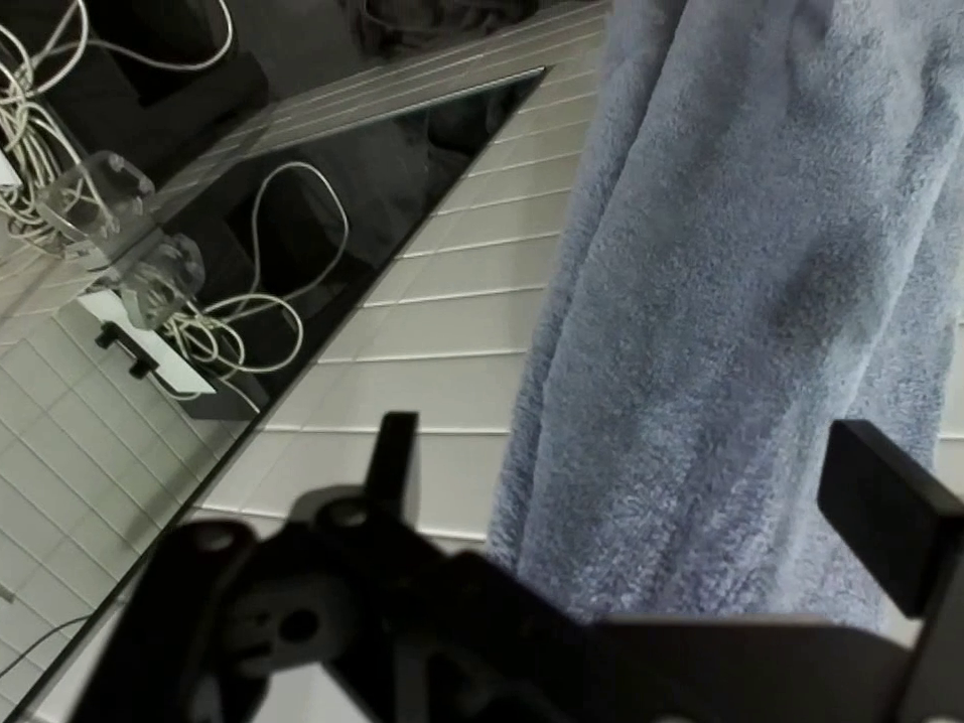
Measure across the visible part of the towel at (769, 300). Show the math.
True size: about 15.2 cm
Endpoints: (560, 256), (955, 340)
Apparent size = sqrt((955 - 560)^2 + (340 - 256)^2) = 404 px
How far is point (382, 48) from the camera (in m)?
1.413
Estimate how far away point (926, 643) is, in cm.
8.2
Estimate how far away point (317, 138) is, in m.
1.236
